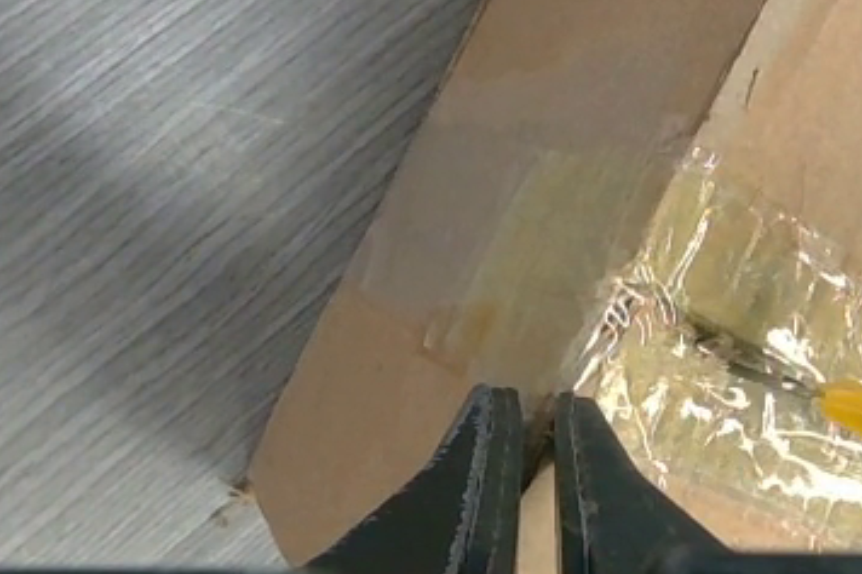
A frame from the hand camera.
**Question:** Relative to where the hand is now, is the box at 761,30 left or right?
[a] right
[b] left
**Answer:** a

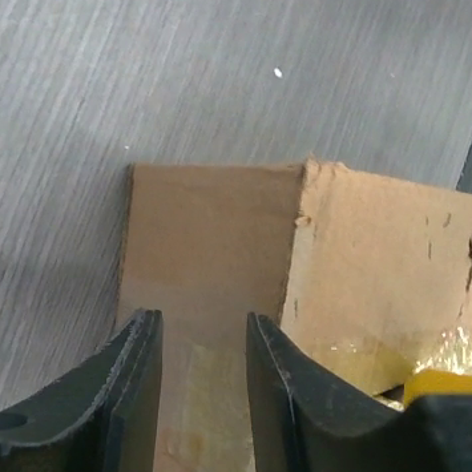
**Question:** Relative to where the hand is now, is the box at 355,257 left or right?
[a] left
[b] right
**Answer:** b

